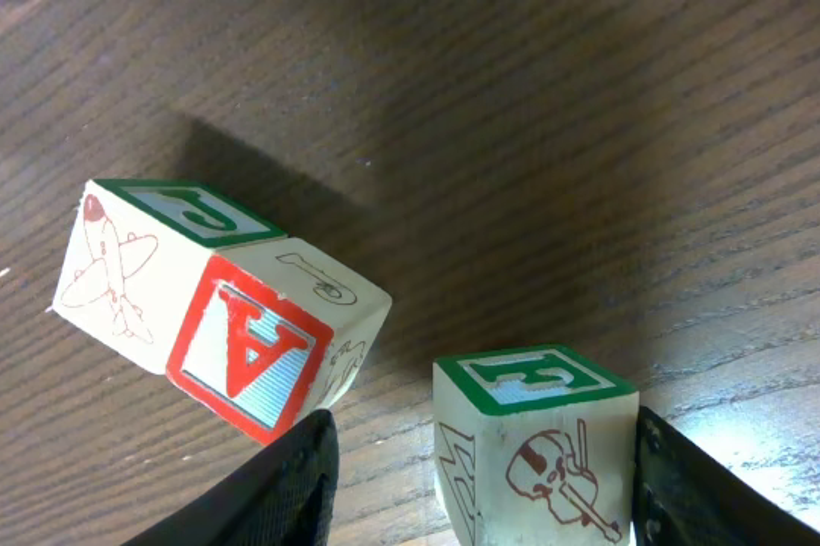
Input: As seen from the camera, a string stretched from the gripper to the airplane drawing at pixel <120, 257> would run in which direction, right or left?
Output: left
Input: Viewed upside down, would the block at pixel <535, 411> look lower in the photo than the airplane drawing?
Output: no
Input: If only the right half of the picture were blacked out, would the block at pixel <535, 411> be mostly blacked out too?
Output: yes
Input: If the wrist camera rolled 180 degrees about its lens axis, on which side of the airplane drawing would the block at pixel <535, 411> appear, left or right?
Output: left
